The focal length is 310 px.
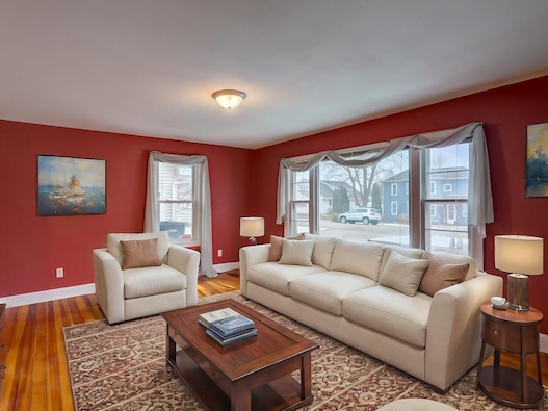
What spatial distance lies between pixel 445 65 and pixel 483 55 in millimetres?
241

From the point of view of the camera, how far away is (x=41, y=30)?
1843 millimetres

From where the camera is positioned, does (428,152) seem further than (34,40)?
Yes

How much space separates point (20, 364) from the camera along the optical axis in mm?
2404

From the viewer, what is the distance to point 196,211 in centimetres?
550

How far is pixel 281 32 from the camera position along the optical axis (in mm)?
2003

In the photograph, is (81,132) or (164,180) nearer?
(81,132)

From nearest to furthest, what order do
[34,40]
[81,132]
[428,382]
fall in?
[34,40], [428,382], [81,132]

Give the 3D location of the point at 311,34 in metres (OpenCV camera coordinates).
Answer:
(0.24, -1.11, 2.05)

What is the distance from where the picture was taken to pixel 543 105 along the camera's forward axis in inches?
112

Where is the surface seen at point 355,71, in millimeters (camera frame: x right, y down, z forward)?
(669, -1122, 2649)

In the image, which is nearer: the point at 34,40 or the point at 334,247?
the point at 34,40

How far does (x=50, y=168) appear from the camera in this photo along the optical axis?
4044 mm

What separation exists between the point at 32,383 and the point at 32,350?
609 millimetres

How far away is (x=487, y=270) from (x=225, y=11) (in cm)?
327

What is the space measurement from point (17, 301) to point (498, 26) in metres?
5.56

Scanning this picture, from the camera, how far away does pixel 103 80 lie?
8.68 feet

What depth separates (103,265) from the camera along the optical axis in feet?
10.5

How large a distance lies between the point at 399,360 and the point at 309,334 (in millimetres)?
916

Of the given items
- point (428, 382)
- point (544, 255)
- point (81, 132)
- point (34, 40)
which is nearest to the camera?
point (34, 40)

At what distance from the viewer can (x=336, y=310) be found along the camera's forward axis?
292cm

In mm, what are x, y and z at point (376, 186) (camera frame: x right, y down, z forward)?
(1355, -252, 4258)

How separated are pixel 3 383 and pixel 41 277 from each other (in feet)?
7.20
